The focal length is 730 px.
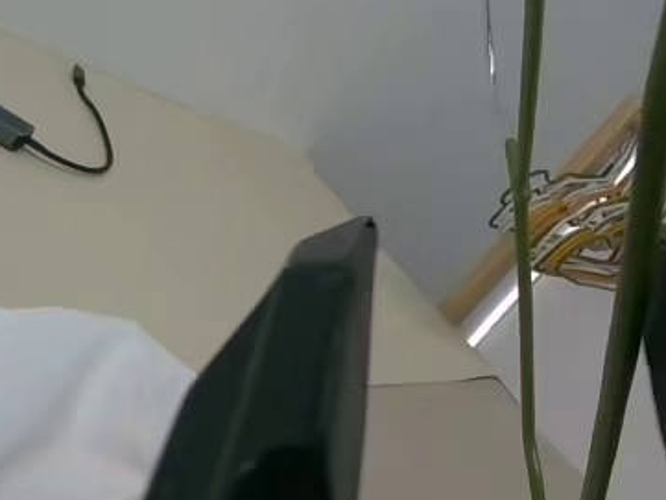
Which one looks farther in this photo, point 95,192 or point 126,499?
point 95,192

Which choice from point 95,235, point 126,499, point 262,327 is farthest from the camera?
point 95,235

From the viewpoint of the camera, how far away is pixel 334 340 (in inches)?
2.79

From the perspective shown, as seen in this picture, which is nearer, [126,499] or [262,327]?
[262,327]

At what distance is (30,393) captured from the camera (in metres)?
0.312

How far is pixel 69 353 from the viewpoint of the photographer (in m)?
0.342

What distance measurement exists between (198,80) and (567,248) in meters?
0.393

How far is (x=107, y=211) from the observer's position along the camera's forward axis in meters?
0.505

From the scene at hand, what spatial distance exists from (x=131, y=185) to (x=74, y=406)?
267 mm

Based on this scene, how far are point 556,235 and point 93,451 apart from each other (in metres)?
0.477

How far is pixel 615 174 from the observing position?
767 millimetres

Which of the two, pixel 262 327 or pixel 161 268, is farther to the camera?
pixel 161 268

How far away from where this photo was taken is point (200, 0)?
26.32 inches

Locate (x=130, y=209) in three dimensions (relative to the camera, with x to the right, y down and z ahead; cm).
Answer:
(-13.8, -2.9, 52.4)

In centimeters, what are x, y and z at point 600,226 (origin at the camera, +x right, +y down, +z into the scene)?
(27.0, -2.4, 71.1)

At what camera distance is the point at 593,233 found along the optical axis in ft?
2.264

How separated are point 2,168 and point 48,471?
9.26 inches

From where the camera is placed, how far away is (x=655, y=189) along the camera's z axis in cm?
7.6

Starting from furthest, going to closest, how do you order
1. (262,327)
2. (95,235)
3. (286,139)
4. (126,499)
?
(286,139), (95,235), (126,499), (262,327)

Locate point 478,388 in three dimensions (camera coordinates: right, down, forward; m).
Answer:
(0.146, 0.138, 0.725)

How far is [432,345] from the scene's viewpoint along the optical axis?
2.422 feet

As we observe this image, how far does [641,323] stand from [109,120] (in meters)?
0.585

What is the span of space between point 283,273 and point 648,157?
41mm
